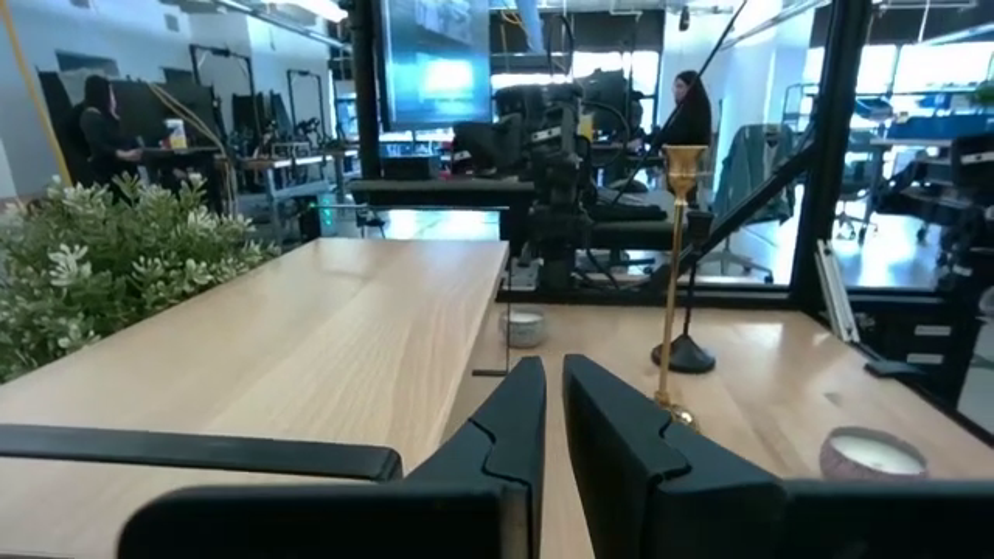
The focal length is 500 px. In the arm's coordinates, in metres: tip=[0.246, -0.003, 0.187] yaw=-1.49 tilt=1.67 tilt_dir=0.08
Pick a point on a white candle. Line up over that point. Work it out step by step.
White candle: at (881, 457)
Going straight down, the gripper lands: below the image
Error right in the image ≈ 0.262 m
Error up in the image ≈ 0.215 m
Image right, in the arm's axes = (cos(yaw), sin(yaw)) = (cos(-1.49), sin(-1.49)) = (0.081, -0.997)
Image up, in the arm's axes = (-sin(yaw), cos(yaw)) = (0.997, 0.081)
Move = error right × image right + error up × image up = 0.262 × (0.081, -0.997) + 0.215 × (0.997, 0.081) = (0.236, -0.244) m
New position = tip + move = (0.246, -0.003) + (0.236, -0.244) = (0.482, -0.247) m
Distance to move = √(0.236² + (-0.244)²) = 0.339 m
Lined up before the move (within 0.02 m)? 0.339 ≥ 0.02, so no
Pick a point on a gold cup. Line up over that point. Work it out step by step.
Gold cup: at (681, 154)
Going straight down, the gripper lands: below the image
Error right in the image ≈ 0.124 m
Error up in the image ≈ 0.288 m
Image right, in the arm's axes = (cos(yaw), sin(yaw)) = (cos(-1.49), sin(-1.49)) = (0.081, -0.997)
Image up, in the arm's axes = (-sin(yaw), cos(yaw)) = (0.997, 0.081)
Move = error right × image right + error up × image up = 0.124 × (0.081, -0.997) + 0.288 × (0.997, 0.081) = (0.297, -0.100) m
New position = tip + move = (0.246, -0.003) + (0.297, -0.100) = (0.543, -0.103) m
Distance to move = √(0.297² + (-0.100)²) = 0.313 m
Lined up before the move (within 0.02 m)? 0.313 ≥ 0.02, so no
